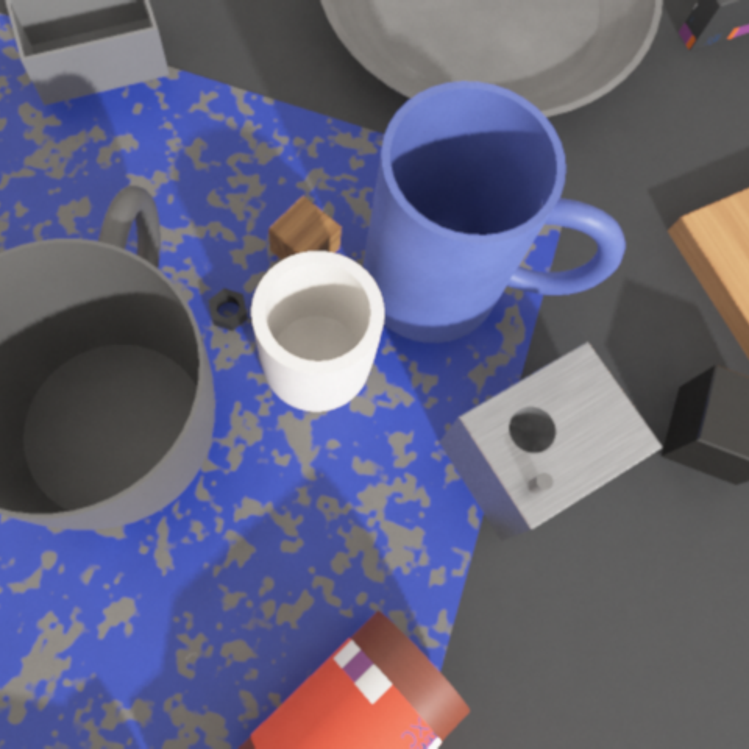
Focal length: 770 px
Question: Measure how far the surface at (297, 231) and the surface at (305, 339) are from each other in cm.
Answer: 4.8

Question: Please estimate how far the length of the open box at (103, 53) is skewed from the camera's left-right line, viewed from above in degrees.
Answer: 19

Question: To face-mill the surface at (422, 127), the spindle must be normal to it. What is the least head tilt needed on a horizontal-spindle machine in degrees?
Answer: 0

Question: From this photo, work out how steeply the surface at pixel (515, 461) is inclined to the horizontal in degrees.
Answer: 0

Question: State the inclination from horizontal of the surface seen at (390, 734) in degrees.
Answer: 15

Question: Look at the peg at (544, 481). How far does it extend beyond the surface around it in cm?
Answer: 1.2

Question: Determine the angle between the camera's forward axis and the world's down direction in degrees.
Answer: 18

